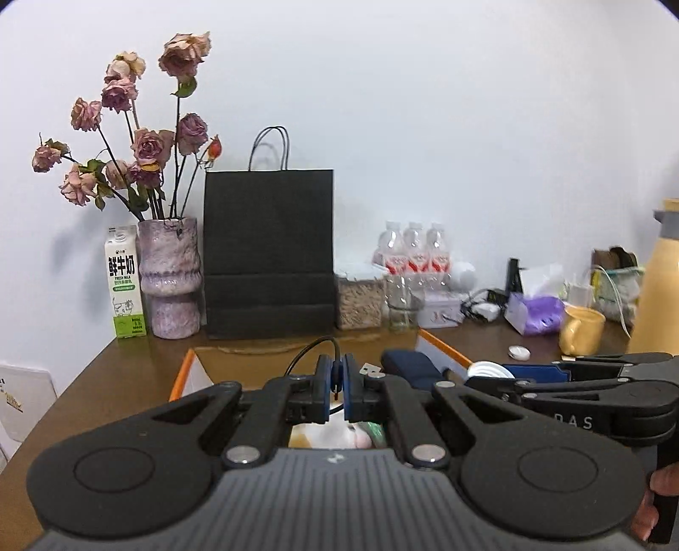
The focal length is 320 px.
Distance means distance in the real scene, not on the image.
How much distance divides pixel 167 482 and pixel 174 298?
23.36 inches

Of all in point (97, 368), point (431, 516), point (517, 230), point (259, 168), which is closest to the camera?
point (431, 516)

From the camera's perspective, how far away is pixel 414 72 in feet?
2.198

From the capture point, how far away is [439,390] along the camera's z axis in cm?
8.9

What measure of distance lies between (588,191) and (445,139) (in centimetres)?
67.7

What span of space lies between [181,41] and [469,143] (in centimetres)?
72.5

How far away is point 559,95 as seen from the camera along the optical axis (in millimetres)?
768

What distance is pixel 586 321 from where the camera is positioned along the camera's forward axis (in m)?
0.462

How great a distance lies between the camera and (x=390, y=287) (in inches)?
26.29

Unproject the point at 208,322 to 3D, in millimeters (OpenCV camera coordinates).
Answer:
(-251, 75, 583)

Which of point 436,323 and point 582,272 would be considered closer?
point 436,323

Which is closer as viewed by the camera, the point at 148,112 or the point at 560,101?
the point at 148,112

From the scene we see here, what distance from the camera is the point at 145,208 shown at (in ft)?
1.686

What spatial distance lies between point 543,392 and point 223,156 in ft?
2.291

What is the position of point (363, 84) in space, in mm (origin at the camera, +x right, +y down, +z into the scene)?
(65, -482, 656)

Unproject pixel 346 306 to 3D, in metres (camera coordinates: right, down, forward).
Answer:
(0.020, 0.046, 0.647)

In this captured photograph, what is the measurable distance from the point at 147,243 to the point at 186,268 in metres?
0.093

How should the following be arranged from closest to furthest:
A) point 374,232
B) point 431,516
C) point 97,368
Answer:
point 431,516 < point 97,368 < point 374,232

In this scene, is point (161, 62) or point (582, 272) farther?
point (582, 272)

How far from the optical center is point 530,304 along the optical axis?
0.603 m

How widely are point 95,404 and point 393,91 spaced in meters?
0.876

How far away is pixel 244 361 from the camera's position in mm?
399

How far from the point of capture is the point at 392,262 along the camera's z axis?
0.704 m
